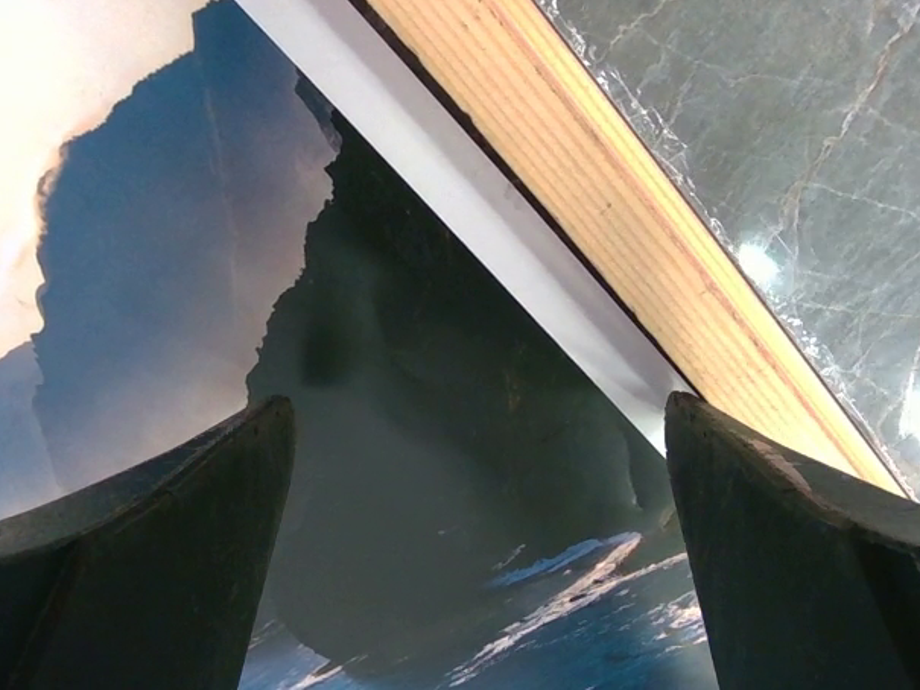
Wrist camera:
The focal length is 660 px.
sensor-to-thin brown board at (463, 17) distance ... 10.7 centimetres
